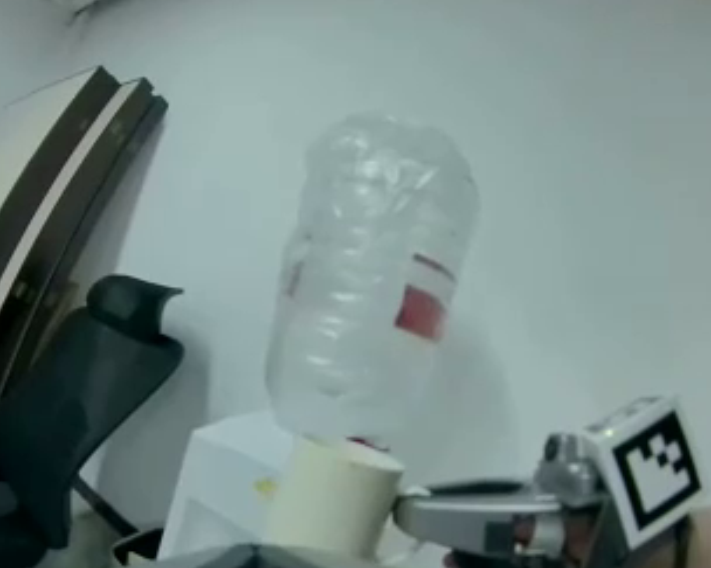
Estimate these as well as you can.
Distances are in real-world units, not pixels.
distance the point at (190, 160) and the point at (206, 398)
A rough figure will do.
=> distance from the point at (190, 160) to the point at (206, 398) is roughly 80 centimeters
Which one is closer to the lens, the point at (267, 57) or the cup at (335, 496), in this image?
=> Looking at the point at (267, 57) and the cup at (335, 496), what sits nearer the lens is the cup at (335, 496).
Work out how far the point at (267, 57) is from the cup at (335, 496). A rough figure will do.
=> From the point at (267, 57) to the cup at (335, 496) it is 134 centimeters.
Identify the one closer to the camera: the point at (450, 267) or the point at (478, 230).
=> Of the point at (450, 267) and the point at (478, 230), the one in front from the camera's view is the point at (450, 267).
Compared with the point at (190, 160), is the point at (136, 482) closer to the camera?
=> Yes.
